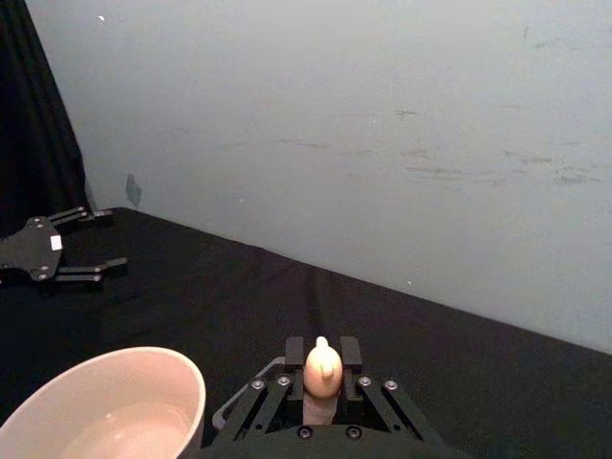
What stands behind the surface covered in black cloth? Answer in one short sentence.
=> A scuffed grey wall stands behind the black-covered surface.
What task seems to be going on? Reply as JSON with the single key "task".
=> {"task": "gripping a small beige object"}
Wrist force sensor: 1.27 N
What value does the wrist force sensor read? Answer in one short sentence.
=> The wrist force sensor reads 1.27 N.
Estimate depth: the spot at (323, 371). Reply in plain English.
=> From the lens, the spot at (323, 371) is about 14.4 cm away.
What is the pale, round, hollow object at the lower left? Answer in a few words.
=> A pale pinkish bowl.
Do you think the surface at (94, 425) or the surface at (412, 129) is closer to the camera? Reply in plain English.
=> In this photo, of the surface at (94, 425) and the surface at (412, 129), the one closer to the camera is the surface at (94, 425).
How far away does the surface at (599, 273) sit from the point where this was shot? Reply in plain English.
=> The z-distance from the camera to the surface at (599, 273) is 34.3 cm.
